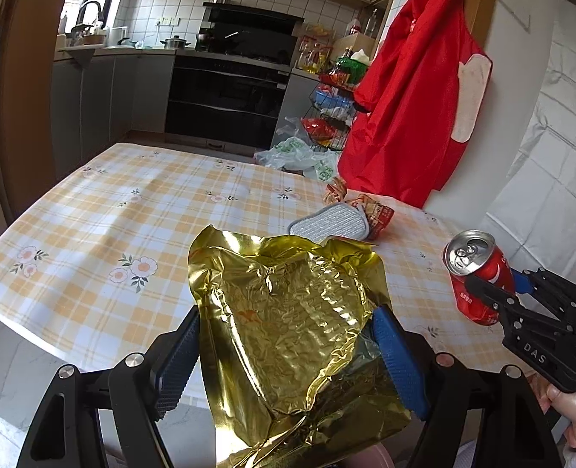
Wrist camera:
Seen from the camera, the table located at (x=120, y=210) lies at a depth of 0.40 metres.
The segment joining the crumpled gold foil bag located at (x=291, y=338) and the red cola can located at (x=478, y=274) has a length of 0.18 metres.
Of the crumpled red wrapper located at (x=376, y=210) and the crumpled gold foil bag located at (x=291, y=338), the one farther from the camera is the crumpled red wrapper.
